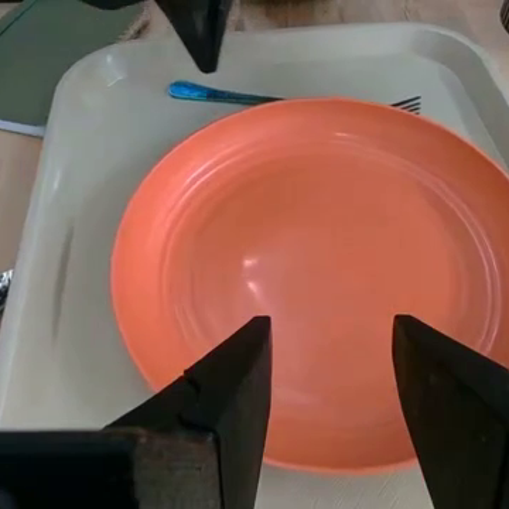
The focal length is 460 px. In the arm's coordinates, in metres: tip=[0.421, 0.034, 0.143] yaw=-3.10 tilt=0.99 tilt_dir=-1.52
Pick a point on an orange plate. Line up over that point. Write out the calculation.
Orange plate: at (324, 217)
Going straight down, the gripper lands at: (319, 449)
Error right in the image ≈ 0.008 m
Error up in the image ≈ 0.143 m
Image right, in the arm's axes = (cos(yaw), sin(yaw)) = (cos(-3.10), sin(-3.10)) = (-0.999, -0.042)
Image up, in the arm's axes = (-sin(yaw), cos(yaw)) = (0.042, -0.999)
Move = error right × image right + error up × image up = 0.008 × (-0.999, -0.042) + 0.143 × (0.042, -0.999) = (-0.002, -0.143) m
New position = tip + move = (0.421, 0.034) + (-0.002, -0.143) = (0.419, -0.109) m
Length of the move = √((-0.002)² + (-0.143)²) = 0.143 m
Lined up to begin with (within 0.02 m)? 0.143 ≥ 0.02, so no
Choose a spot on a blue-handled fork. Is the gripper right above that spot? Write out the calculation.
Blue-handled fork: at (187, 91)
Going straight down, the gripper lands at: (319, 449)
Error right in the image ≈ -0.100 m
Error up in the image ≈ 0.278 m
Image right, in the arm's axes = (cos(yaw), sin(yaw)) = (cos(-3.10), sin(-3.10)) = (-0.999, -0.042)
Image up, in the arm's axes = (-sin(yaw), cos(yaw)) = (0.042, -0.999)
Move = error right × image right + error up × image up = -0.100 × (-0.999, -0.042) + 0.278 × (0.042, -0.999) = (0.112, -0.274) m
New position = tip + move = (0.421, 0.034) + (0.112, -0.274) = (0.533, -0.240) m
Length of the move = √(0.112² + (-0.274)²) = 0.296 m
Lined up (within 0.02 m)? 0.296 ≥ 0.02, so no
